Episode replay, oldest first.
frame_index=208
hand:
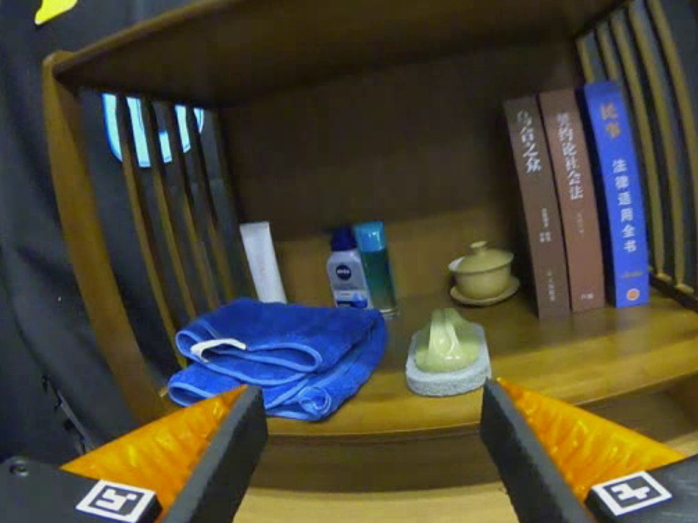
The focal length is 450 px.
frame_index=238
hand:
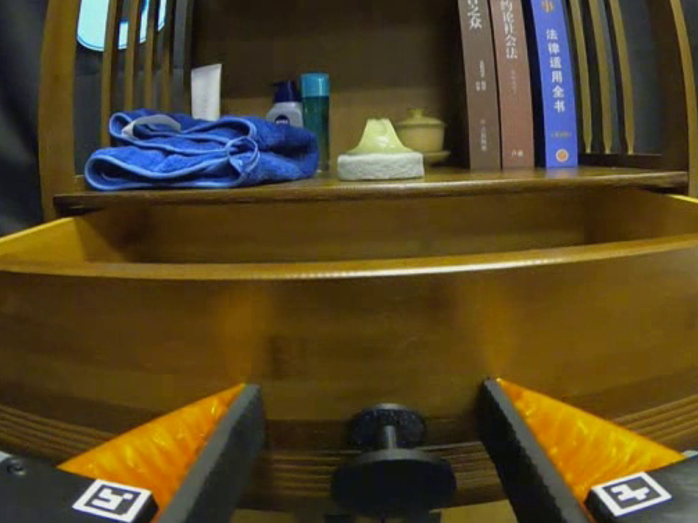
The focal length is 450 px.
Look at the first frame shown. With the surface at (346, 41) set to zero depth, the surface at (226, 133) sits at 23 cm.
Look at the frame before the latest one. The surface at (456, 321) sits 41 cm from the camera.
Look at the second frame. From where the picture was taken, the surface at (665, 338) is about 15 cm away.
